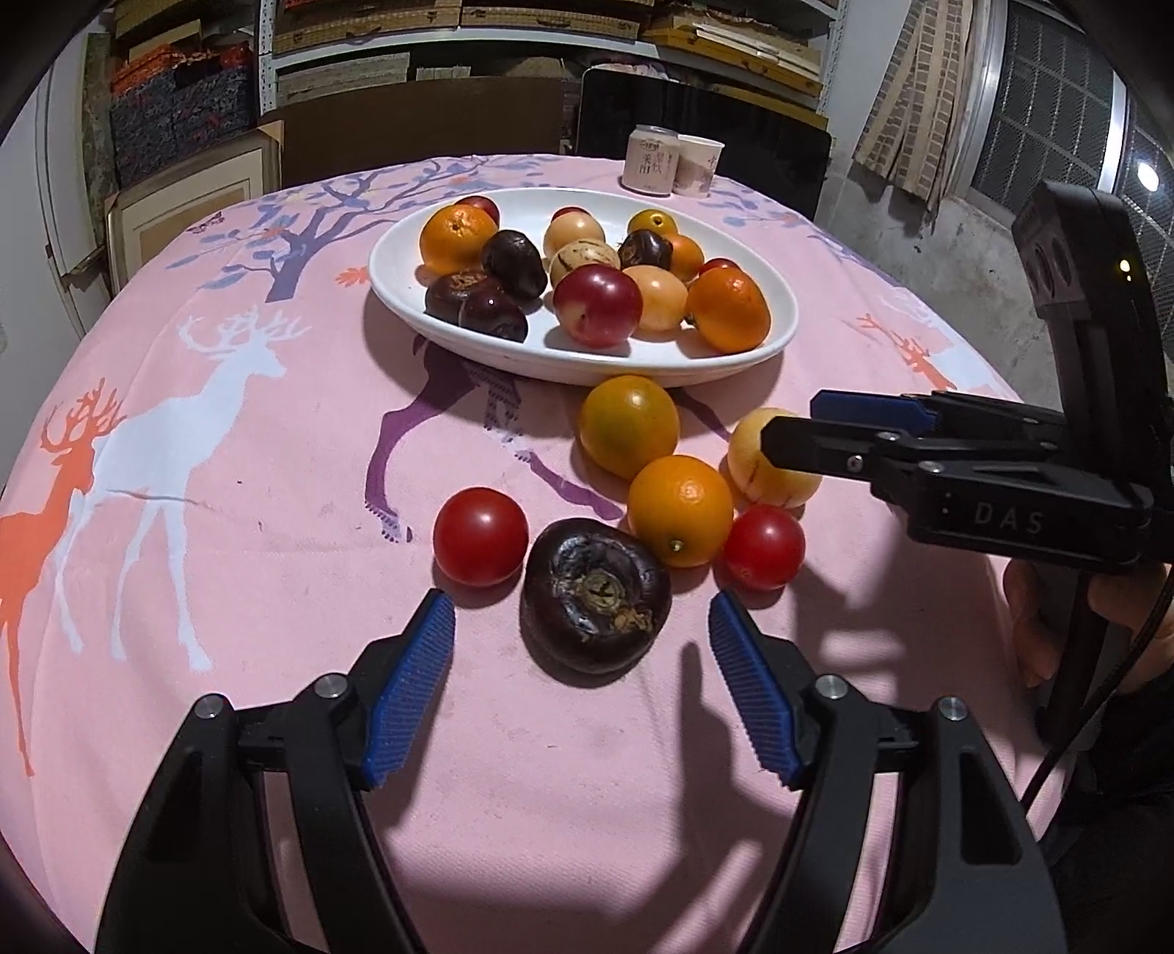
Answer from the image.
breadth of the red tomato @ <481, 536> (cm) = 3
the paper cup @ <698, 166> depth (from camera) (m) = 0.46
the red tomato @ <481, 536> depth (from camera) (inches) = 5
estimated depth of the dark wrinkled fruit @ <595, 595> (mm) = 122
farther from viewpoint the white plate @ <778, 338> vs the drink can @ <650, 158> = drink can
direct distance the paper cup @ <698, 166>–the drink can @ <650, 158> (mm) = 76
